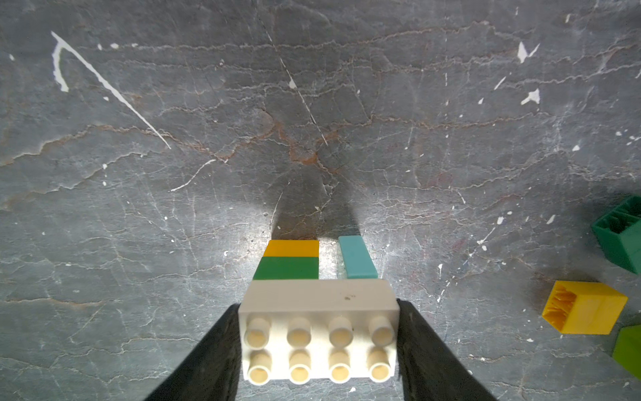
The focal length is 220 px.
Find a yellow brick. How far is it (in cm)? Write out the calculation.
Position in the image: (303, 248)
Endpoints: (267, 247), (319, 248)
Span in pixels = √((319 - 267)² + (248 - 247)²) = 52 px
True span ≈ 3.1 cm
Depth = focal length × true span / span in pixels = 220 × 3.1 / 52 = 13.1 cm
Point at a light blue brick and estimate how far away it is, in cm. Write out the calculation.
Position in the image: (359, 266)
Endpoints: (344, 260), (369, 254)
Span in pixels = √((369 - 344)² + (260 - 254)²) = 26 px
True span ≈ 1.5 cm
Depth = focal length × true span / span in pixels = 220 × 1.5 / 26 = 12.7 cm
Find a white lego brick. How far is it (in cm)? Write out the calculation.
Position in the image: (305, 309)
Endpoints: (240, 332), (397, 330)
Span in pixels = √((397 - 240)² + (332 - 330)²) = 157 px
True span ≈ 5.9 cm
Depth = focal length × true span / span in pixels = 220 × 5.9 / 157 = 8.3 cm
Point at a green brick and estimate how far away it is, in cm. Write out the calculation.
Position in the image: (277, 268)
Endpoints: (257, 268), (318, 268)
Span in pixels = 318 - 257 = 61 px
True span ≈ 3.1 cm
Depth = focal length × true span / span in pixels = 220 × 3.1 / 61 = 11.2 cm
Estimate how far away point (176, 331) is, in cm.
16.1
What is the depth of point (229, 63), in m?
0.12
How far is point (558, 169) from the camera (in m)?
0.14
